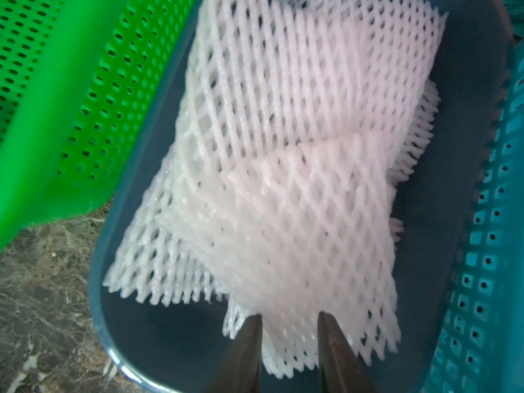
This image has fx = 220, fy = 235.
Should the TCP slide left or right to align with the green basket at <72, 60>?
Looks like left.

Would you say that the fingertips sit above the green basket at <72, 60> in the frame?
No.

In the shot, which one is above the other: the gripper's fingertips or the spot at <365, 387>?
In the shot, the gripper's fingertips are above the spot at <365, 387>.

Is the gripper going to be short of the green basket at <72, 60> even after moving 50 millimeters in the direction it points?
no

